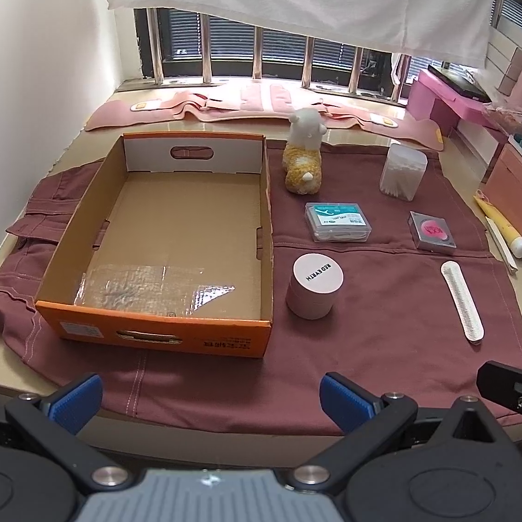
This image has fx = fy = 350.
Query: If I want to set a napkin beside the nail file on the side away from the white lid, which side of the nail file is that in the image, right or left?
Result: Right
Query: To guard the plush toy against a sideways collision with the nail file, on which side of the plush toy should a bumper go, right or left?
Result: Right
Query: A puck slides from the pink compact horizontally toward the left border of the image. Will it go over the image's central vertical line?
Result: Yes
